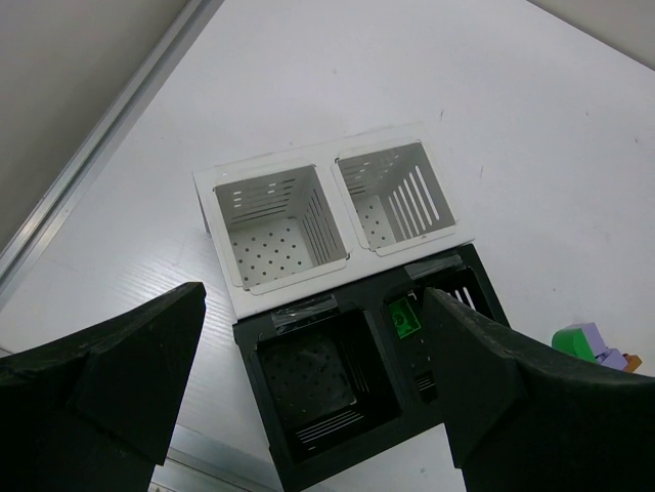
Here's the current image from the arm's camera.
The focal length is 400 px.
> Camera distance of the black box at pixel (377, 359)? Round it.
0.27 metres
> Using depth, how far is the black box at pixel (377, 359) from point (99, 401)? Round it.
0.21 metres
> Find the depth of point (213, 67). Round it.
0.45 metres
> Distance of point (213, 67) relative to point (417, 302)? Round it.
0.34 metres
